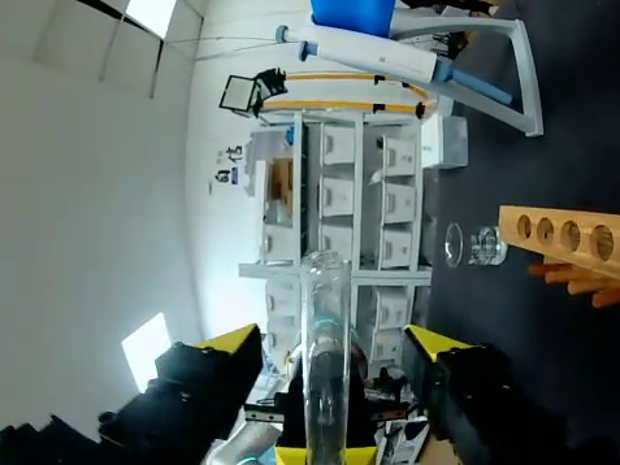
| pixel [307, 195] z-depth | 232 centimetres |
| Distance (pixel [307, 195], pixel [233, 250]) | 91 centimetres |
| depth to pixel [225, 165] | 247 centimetres |
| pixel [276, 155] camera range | 236 centimetres |
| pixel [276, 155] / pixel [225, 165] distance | 51 centimetres |
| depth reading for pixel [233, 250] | 259 centimetres |
